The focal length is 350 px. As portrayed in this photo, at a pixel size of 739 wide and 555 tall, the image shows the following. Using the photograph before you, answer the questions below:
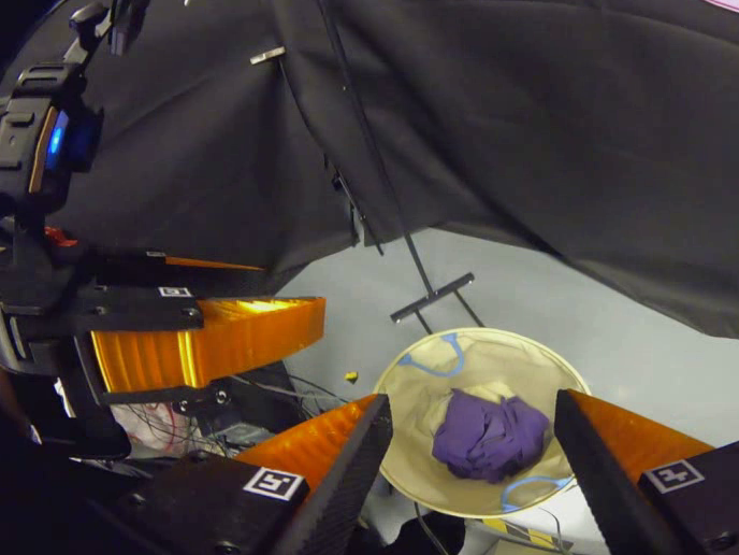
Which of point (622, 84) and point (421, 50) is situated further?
point (421, 50)

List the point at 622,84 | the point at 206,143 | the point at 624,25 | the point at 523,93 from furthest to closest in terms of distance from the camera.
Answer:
1. the point at 206,143
2. the point at 523,93
3. the point at 622,84
4. the point at 624,25

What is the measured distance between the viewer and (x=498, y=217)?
0.786m

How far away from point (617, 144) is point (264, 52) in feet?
3.141

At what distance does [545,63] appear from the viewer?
0.446 meters

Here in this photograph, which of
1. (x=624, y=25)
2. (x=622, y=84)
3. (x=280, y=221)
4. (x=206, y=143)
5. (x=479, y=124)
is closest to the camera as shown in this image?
(x=624, y=25)

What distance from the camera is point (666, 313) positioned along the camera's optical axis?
519 millimetres

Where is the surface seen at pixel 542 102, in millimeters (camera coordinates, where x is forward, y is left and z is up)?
(512, -310, 379)

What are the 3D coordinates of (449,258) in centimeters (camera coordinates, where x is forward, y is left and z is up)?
(78.4, -18.6, 4.9)

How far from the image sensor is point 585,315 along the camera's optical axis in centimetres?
58.0

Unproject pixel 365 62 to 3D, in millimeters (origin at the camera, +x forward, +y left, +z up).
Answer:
(716, 50, 601)

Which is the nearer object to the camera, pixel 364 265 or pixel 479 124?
pixel 479 124

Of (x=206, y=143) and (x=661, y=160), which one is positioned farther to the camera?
(x=206, y=143)

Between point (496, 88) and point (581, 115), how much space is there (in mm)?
184

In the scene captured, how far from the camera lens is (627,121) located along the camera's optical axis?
0.419 m

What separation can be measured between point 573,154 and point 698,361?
552mm

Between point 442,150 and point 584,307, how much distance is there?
0.534 meters

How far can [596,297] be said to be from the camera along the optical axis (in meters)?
0.595

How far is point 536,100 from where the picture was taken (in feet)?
1.697

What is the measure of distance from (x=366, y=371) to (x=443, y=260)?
0.335 metres

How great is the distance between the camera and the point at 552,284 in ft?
2.140

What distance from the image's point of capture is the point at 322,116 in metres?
0.794

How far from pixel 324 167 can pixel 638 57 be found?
2.747ft
